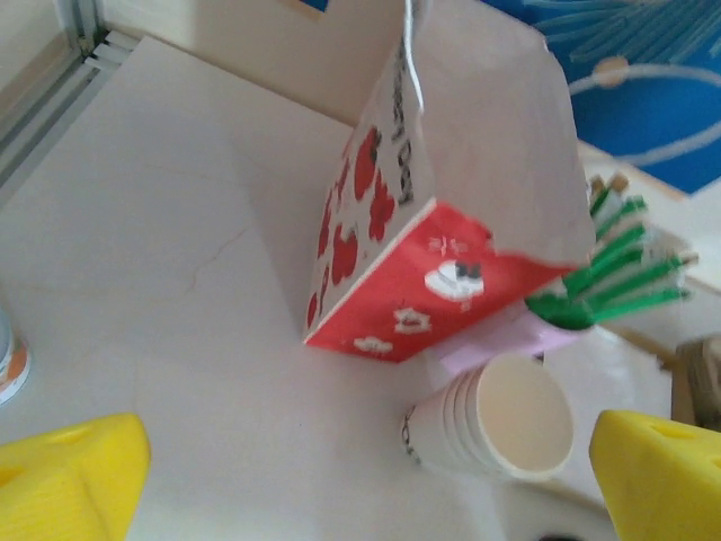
### The red-and-white paper bag at <427, 271>, relative to the gripper: left side or right side?
(A) right
(B) left
(A) right

